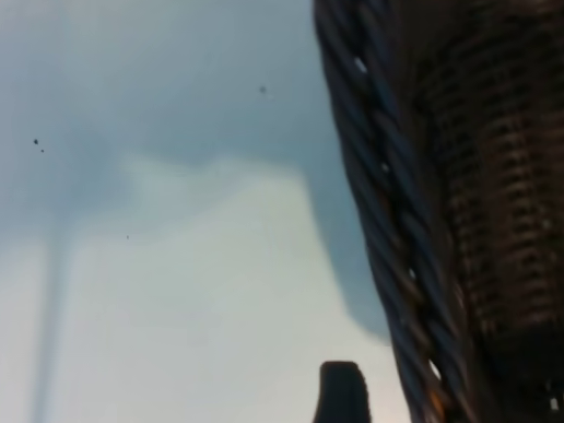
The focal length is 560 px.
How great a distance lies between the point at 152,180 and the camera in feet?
0.657

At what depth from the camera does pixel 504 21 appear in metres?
0.208

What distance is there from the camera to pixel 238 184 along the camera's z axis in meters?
0.202

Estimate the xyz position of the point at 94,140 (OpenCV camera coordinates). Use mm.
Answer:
(-66, -25, 199)

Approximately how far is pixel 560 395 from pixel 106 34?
0.211m

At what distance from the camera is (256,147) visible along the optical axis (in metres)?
0.201

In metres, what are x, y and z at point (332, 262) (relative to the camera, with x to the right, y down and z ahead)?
(0.018, 0.019, 0.206)

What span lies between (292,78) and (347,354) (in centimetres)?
10.2

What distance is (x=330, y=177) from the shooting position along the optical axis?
0.669ft

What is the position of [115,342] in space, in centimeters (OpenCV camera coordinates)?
(-6.1, 4.8, 20.5)

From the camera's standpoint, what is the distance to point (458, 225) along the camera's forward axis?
0.212 metres

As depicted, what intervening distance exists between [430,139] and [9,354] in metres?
0.172

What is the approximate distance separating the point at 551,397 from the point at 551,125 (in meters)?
0.101

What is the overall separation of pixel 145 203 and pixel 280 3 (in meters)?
0.085

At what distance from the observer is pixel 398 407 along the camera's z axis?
0.211m

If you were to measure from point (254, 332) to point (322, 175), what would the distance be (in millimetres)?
63

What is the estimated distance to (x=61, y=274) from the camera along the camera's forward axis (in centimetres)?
20.1

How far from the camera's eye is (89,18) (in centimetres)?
19.5
